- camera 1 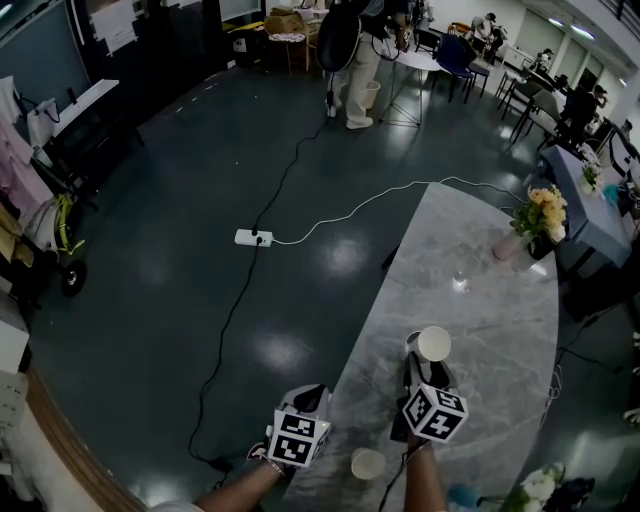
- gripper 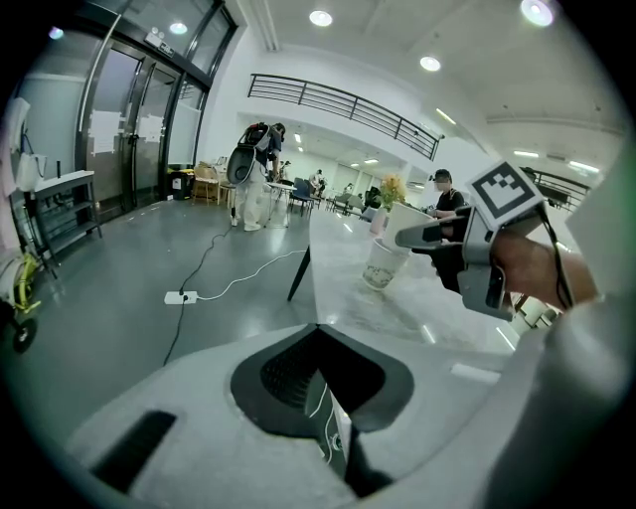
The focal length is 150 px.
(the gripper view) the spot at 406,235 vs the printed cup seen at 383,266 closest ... The spot at 406,235.
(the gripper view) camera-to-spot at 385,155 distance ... 4.20m.
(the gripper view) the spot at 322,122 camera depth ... 3.41m.
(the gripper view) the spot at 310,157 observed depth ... 5.08m.
